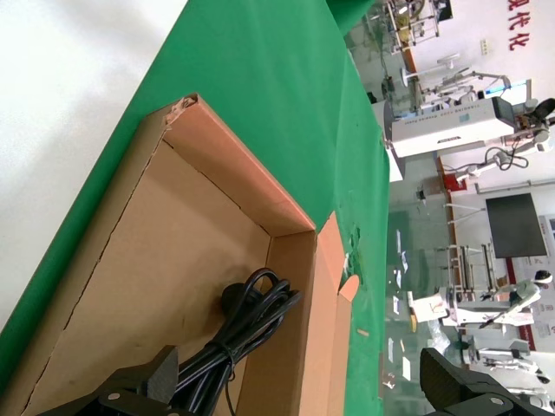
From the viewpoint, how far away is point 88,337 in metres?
0.18

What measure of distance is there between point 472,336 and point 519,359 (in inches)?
27.72

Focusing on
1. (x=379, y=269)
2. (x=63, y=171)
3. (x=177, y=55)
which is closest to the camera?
(x=63, y=171)

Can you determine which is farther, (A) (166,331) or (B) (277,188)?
(B) (277,188)

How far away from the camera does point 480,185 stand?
6.52m

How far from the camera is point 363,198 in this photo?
63.9cm

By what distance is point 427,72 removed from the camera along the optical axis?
533.5 centimetres

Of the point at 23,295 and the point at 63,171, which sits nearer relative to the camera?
the point at 23,295

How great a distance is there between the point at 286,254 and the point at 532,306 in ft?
22.80

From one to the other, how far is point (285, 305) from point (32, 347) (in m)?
0.16

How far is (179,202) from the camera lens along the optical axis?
25.4 cm

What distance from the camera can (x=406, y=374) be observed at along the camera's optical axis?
328.0cm

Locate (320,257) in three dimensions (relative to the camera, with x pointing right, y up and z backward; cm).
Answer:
(4.1, -4.7, -33.9)

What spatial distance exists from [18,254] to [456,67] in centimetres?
629.8

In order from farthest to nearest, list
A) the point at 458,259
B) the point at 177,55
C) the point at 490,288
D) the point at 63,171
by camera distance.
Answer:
1. the point at 458,259
2. the point at 490,288
3. the point at 177,55
4. the point at 63,171

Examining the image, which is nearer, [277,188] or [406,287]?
[277,188]

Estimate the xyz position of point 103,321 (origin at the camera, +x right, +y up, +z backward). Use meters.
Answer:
(-0.100, -0.063, -0.192)

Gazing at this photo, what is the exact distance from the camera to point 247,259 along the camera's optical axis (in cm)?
31.5

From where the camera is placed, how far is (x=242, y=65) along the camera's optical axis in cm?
35.7

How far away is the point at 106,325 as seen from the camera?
19.3cm

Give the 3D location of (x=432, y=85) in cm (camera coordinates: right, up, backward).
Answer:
(253.1, 207.0, -558.2)

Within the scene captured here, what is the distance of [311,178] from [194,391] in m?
0.32

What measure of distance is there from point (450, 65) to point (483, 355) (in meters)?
4.75
